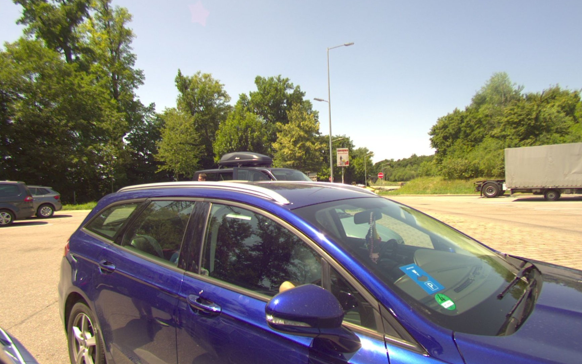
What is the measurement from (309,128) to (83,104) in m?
17.7

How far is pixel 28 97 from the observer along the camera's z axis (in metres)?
26.3

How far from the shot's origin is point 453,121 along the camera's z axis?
155ft

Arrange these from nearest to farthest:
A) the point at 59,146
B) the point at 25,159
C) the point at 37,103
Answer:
the point at 25,159
the point at 37,103
the point at 59,146

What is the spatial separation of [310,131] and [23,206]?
1804 centimetres

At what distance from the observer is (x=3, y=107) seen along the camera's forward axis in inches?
973

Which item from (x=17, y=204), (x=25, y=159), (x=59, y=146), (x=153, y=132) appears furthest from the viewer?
(x=153, y=132)

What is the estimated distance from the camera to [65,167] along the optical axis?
2595 centimetres

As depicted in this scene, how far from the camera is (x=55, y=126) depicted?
2437cm

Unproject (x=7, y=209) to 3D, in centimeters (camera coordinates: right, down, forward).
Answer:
(-1070, 101, 1232)

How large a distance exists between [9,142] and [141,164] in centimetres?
1396

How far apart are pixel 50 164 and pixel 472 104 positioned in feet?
173

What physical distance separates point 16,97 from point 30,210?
19.0m

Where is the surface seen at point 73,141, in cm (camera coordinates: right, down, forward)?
(-1813, -331, 2737)

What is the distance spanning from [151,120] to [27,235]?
34688 mm

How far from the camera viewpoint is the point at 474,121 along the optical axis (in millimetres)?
45732

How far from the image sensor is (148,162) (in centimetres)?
3753

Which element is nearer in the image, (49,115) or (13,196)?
(13,196)

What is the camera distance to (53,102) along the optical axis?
29.2 meters

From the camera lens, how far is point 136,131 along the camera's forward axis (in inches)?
1530

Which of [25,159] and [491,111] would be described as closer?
[25,159]

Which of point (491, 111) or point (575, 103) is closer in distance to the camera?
point (575, 103)

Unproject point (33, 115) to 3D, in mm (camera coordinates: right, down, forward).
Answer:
(-17770, -4446, 22516)
